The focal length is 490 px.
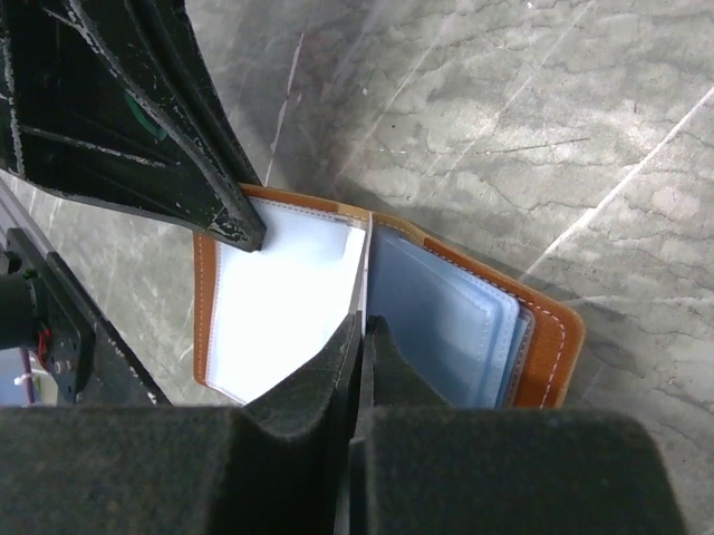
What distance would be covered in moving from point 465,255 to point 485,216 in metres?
0.015

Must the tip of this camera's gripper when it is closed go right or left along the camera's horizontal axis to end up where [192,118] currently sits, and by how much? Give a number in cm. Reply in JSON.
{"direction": "left", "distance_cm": 5.6}

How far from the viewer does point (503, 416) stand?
0.033 m

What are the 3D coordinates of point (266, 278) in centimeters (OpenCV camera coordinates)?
(-3.5, 0.4, 19.0)

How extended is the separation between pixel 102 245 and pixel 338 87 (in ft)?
0.816

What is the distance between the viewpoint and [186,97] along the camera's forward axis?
160 millimetres

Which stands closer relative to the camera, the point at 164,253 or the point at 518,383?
the point at 518,383

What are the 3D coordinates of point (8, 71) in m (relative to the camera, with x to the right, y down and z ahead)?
(-0.098, -0.055, 0.141)

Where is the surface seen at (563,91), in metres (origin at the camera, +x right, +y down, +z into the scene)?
(0.057, -0.048, 0.128)

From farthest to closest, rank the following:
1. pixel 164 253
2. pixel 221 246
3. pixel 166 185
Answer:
pixel 164 253, pixel 221 246, pixel 166 185

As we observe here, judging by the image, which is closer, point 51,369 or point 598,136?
point 598,136

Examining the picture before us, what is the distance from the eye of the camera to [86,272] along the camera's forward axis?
0.381 meters

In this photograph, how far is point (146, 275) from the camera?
0.309 metres

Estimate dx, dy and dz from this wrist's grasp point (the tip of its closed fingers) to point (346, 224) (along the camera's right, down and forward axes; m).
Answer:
(-0.006, -0.033, 0.019)

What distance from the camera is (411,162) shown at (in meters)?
0.164

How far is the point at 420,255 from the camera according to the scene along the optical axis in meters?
0.147

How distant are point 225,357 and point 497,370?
12.1 centimetres

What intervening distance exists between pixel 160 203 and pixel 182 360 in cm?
13.3

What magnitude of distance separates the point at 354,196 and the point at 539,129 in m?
0.074

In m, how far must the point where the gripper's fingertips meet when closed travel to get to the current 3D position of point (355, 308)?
0.020

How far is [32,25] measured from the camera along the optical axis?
137 millimetres

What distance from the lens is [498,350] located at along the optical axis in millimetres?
129

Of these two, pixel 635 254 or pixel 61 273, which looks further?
pixel 61 273

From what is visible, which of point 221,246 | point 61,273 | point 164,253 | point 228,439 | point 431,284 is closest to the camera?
point 228,439

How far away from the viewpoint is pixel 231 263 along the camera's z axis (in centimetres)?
19.6

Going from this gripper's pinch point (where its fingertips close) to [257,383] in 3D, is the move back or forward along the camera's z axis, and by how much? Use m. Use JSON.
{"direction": "forward", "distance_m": 0.052}

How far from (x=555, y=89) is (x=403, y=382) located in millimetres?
93
